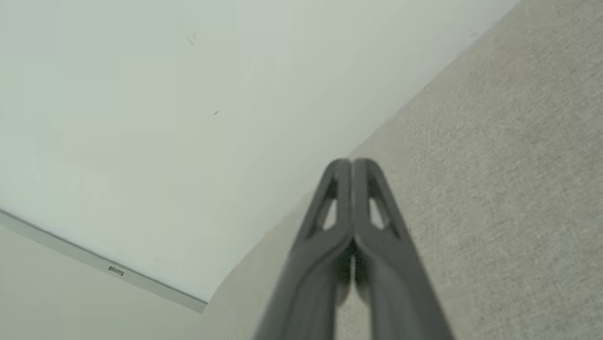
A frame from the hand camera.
<question>Range to point (298, 57) in mm? Tell me briefly.</question>
<answer>Roughly 650 millimeters from the viewpoint.</answer>
<question>How far away from the viewer does point (213, 197) sit in mm? Tell me briefly.</question>
<answer>896 millimeters or so.</answer>
<question>I'd like the distance from the camera to point (212, 266). Give it in mm. Tell me briefly.</question>
<answer>Approximately 1064 millimeters.</answer>
<question>Camera-to-point (253, 43) range in mm? Answer in a sentence.</question>
<answer>Point (253, 43) sits about 653 millimeters away.</answer>
<question>What's the distance between point (323, 141) and point (253, 43) in mm? Answer in a sentence.</question>
<answer>The distance is about 197 millimeters.</answer>
<question>Is point (323, 141) nearer than 500 millimeters to the camera or not?</question>
<answer>no</answer>
<question>how far away is point (446, 50) from point (212, 266)
Give it in mm. Answer in a sentence.</question>
<answer>My estimate is 734 millimeters.</answer>
